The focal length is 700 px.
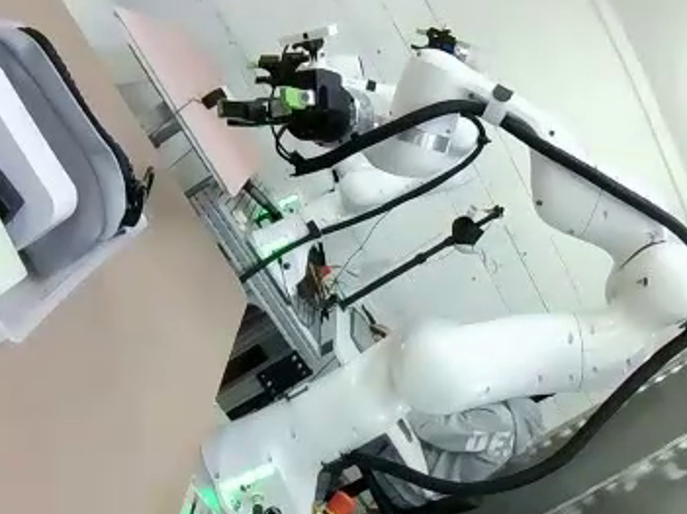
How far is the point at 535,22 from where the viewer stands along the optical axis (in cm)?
338.3

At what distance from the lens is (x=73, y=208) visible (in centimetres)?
48.6

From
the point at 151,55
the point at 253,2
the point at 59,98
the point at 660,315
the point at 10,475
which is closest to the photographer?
the point at 10,475

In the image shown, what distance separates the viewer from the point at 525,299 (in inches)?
144.25

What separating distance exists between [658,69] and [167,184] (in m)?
2.921

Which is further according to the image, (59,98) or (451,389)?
(451,389)

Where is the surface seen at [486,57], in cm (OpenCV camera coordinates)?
(70.1, -100.9, 340.0)

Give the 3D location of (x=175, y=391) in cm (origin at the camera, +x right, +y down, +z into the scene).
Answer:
(-15.9, 12.4, 64.0)

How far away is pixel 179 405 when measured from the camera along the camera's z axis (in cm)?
62.8

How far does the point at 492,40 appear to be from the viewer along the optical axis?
133.29 inches

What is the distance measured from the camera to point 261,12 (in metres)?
3.273

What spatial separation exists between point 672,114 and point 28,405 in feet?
11.317

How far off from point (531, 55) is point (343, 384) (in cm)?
292.9

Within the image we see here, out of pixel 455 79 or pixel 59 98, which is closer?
pixel 59 98

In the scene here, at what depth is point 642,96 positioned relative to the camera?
3.379 meters

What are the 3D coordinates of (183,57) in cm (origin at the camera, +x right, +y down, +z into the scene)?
(-51.5, -65.8, 220.7)

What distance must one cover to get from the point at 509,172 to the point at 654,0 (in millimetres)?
1133

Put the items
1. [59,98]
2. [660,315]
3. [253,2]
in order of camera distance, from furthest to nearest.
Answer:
[253,2], [660,315], [59,98]

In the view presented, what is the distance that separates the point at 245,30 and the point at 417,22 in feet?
2.718

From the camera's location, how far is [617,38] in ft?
11.047

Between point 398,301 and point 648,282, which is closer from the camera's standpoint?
point 648,282

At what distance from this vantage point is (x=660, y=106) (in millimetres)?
3317

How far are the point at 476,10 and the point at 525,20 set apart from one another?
256 millimetres
